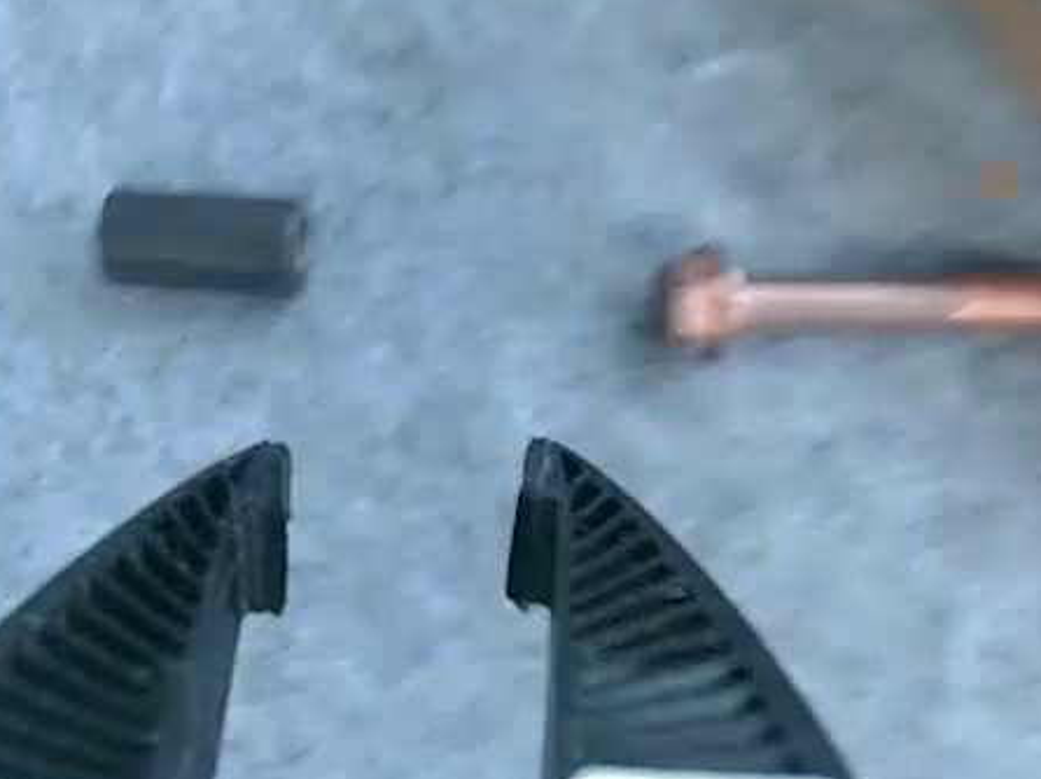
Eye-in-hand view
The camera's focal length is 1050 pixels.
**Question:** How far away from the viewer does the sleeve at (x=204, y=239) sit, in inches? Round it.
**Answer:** 7 inches

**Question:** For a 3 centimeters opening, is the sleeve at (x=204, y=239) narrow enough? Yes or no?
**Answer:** yes

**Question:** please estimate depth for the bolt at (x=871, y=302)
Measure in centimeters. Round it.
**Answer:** 17 centimeters

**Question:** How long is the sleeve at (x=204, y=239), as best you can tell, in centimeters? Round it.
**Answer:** 4 centimeters

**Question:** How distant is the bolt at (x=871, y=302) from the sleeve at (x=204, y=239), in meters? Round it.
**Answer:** 0.11 meters

